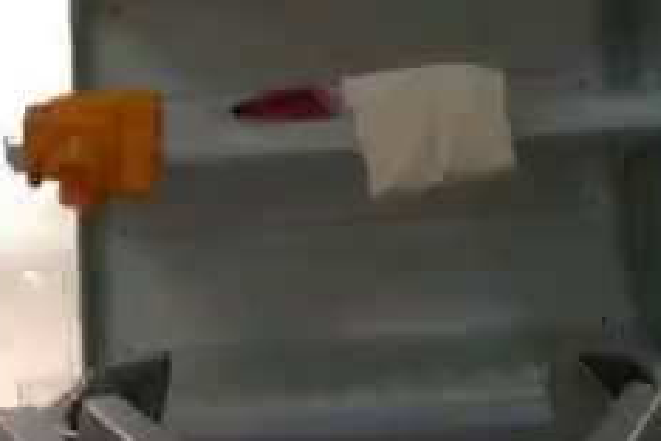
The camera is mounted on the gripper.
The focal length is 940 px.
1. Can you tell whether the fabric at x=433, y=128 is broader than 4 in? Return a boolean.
True
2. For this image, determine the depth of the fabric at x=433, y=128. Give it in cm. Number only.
119.1
